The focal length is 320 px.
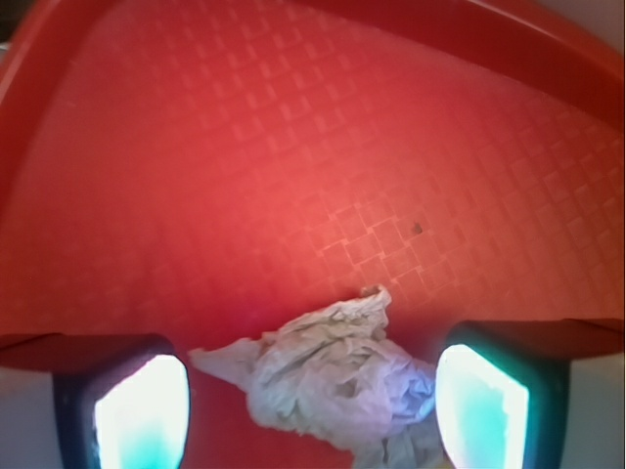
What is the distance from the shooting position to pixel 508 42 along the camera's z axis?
0.096 m

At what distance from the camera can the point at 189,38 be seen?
0.108 meters

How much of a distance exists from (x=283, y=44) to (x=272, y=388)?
11.0cm

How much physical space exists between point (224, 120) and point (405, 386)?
0.324ft

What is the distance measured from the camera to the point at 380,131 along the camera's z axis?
105mm

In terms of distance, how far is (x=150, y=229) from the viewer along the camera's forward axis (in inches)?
4.07

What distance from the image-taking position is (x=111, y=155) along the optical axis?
106 mm

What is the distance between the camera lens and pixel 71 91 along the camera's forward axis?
107mm

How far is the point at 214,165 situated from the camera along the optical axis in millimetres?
105

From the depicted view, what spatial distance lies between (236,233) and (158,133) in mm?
43

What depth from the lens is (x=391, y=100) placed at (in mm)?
105

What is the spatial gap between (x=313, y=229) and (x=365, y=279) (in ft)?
0.075

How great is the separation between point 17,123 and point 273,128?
8.8 centimetres

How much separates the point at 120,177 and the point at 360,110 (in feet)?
0.270

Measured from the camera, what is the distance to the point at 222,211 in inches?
4.07

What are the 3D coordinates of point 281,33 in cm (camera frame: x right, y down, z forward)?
(-0.6, -7.0, 10.7)

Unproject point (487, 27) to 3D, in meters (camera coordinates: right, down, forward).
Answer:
(0.060, -0.067, 0.095)

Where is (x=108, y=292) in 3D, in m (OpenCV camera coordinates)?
(-0.061, 0.017, 0.102)
